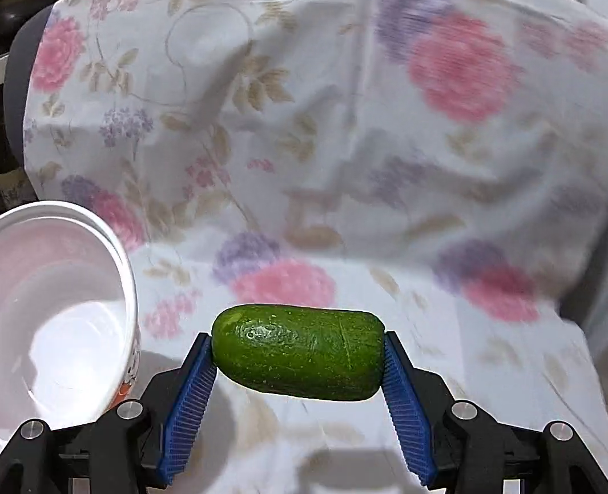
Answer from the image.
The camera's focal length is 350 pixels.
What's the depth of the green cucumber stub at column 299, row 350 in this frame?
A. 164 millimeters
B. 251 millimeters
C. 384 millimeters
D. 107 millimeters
D
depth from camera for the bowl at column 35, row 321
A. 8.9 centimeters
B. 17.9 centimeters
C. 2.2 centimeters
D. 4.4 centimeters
B
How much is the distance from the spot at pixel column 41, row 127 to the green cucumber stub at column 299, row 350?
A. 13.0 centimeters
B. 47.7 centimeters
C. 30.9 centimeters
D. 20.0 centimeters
B
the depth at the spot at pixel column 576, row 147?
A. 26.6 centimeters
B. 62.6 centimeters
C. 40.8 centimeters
A
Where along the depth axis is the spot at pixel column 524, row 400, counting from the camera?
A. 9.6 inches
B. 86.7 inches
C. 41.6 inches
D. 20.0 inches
A
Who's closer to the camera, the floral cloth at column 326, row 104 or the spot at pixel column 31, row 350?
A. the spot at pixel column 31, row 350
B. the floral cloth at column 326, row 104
A
